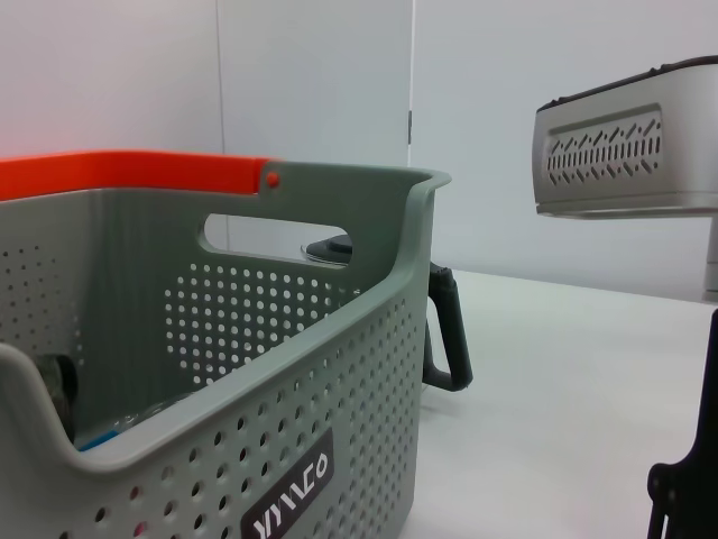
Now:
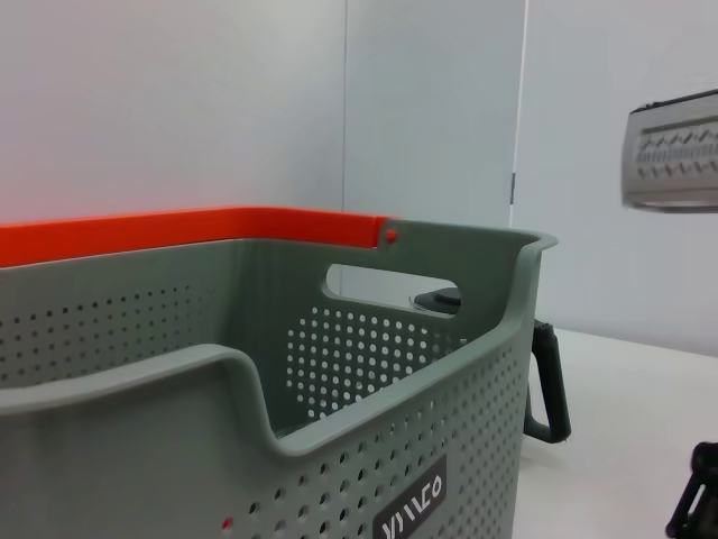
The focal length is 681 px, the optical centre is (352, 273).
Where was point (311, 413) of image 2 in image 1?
[197, 380]
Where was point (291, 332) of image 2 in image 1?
[168, 293]
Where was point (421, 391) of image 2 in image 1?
[294, 362]
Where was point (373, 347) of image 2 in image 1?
[260, 304]
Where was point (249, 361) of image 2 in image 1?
[21, 355]
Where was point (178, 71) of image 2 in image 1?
out of view
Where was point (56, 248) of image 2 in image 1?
out of view
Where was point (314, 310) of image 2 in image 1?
[193, 267]
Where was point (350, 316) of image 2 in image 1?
[233, 271]
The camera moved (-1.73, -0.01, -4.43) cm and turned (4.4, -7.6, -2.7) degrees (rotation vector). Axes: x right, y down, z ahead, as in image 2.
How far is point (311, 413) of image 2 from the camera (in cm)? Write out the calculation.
Same point in image 1: (197, 380)
Lens distortion: small
Without the rotation = (197, 380) rotated by (-4.4, 7.6, 2.7) degrees = (282, 426)
Disparity in x = 282 − 311 = -29 px
Pixels from centre = 282 − 352 = -70 px
Depth = (focal length × move right − pixels from centre × move ahead) ÷ disparity = (681 × (-1.73) − (-70) × (-4.43)) ÷ (-29) = (-1178.13 − 310.1) ÷ (-29) = -1488.23 ÷ (-29) = 51.3 cm
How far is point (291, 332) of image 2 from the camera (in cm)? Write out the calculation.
Same point in image 1: (168, 293)
Lens distortion: small
Without the rotation = (168, 293) rotated by (-4.4, 7.6, 2.7) degrees = (260, 338)
Disparity in x = 260 − 291 = -31 px
Pixels from centre = 260 − 352 = -92 px
Depth = (focal length × move right − pixels from centre × move ahead) ÷ disparity = (681 × (-1.73) − (-92) × (-4.43)) ÷ (-31) = (-1178.13 − 407.56) ÷ (-31) = -1585.69 ÷ (-31) = 51.2 cm
